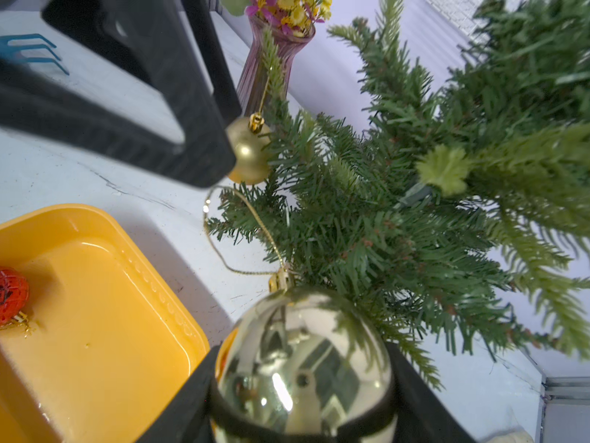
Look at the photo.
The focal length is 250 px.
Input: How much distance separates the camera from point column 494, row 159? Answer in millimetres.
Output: Approx. 101 mm.
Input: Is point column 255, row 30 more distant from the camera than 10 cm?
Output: Yes.
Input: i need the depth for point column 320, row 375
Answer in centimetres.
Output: Approx. 6.4 cm.
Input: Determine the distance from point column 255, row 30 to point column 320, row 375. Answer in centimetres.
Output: Approx. 37.5 cm.
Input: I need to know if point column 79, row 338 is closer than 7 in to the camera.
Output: No.
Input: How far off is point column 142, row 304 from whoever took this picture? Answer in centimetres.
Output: Approx. 30.7 cm.
